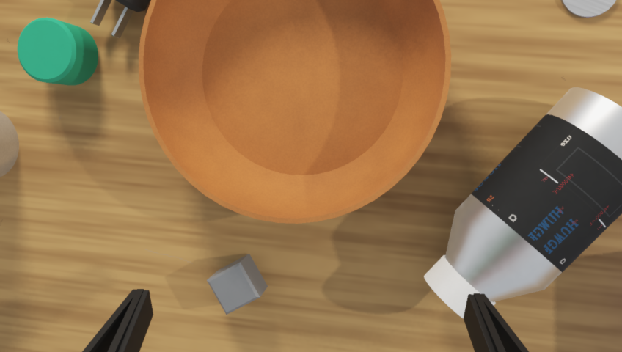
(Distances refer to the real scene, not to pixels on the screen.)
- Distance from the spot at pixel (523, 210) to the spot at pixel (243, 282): 13 cm
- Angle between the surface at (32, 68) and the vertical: 90 degrees
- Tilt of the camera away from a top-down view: 10 degrees
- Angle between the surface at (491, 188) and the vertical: 23 degrees
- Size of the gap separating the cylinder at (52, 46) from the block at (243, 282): 12 cm
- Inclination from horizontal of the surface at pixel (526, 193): 34 degrees
